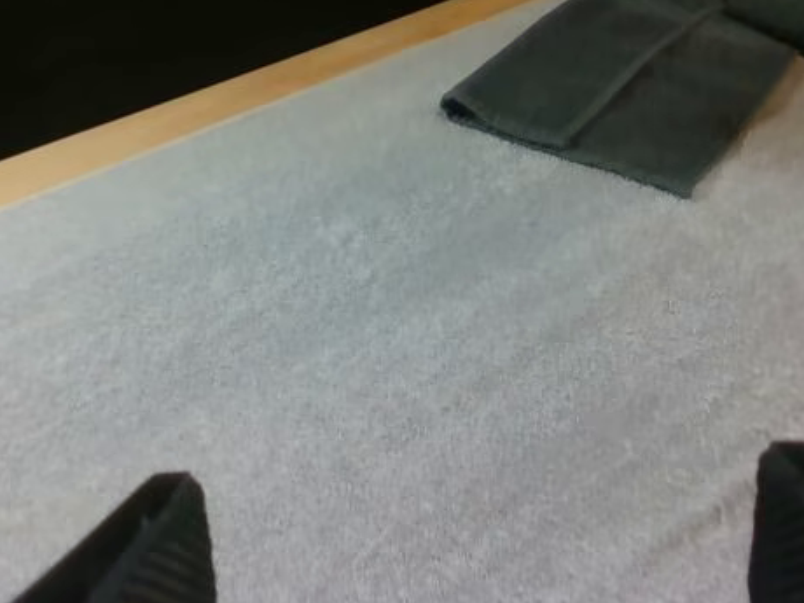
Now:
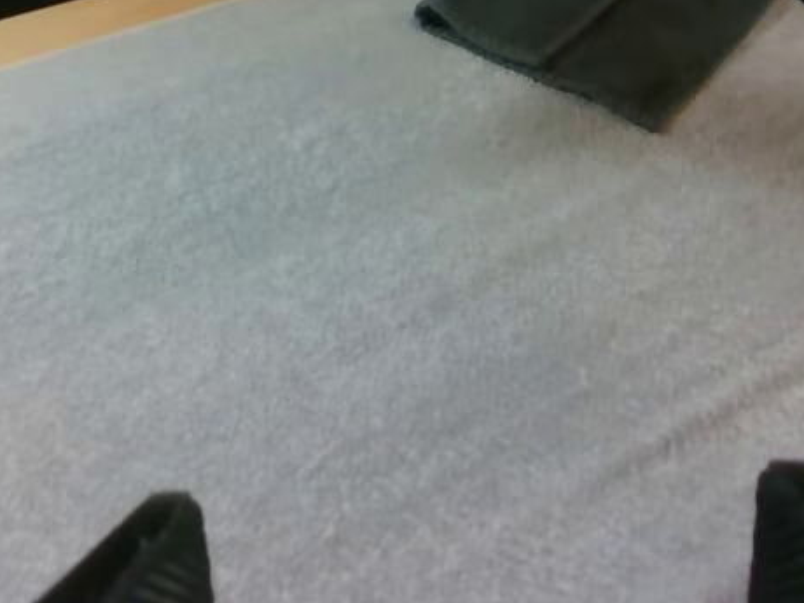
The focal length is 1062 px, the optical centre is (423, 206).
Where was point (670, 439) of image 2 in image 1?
[720, 506]
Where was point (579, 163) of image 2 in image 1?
[610, 237]
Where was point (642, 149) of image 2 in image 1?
[671, 219]
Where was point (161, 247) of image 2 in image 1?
[210, 348]
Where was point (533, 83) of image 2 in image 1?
[560, 162]
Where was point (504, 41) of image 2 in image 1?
[528, 124]
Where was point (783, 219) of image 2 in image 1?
out of view
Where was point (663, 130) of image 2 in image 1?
[692, 198]
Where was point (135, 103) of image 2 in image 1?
[179, 212]
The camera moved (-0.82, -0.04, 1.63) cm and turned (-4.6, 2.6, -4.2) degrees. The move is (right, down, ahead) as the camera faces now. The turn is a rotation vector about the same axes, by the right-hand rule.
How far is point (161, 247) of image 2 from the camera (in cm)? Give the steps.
Match in image 1: (210, 348)
Lens distortion: small
Corrected for the turn = (210, 348) rotated by (4.6, -2.6, 4.2) degrees = (154, 245)
Disparity in x = 154 - 161 = -7 px, too small to triangulate
Depth ≈ 51.8 cm
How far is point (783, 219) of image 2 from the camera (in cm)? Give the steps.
Match in image 1: out of view, so can't triangulate
Depth ≈ 55.4 cm
